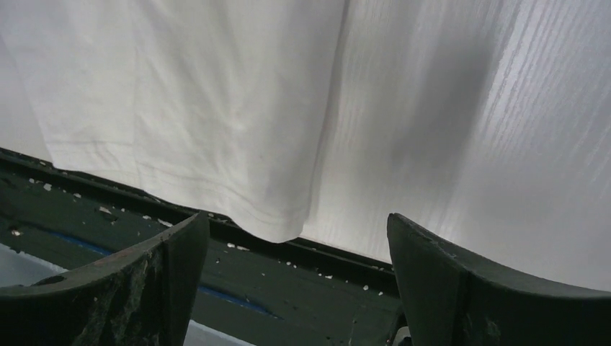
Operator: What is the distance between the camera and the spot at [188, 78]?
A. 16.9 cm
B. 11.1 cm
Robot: A
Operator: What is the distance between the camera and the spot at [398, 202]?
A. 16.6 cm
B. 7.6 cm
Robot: A
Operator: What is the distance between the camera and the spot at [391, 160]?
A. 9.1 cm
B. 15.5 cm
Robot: B
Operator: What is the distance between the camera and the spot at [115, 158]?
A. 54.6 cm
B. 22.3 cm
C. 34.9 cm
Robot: B
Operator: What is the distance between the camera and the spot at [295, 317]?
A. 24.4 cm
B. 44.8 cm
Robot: A
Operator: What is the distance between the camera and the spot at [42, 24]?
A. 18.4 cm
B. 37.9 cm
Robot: A
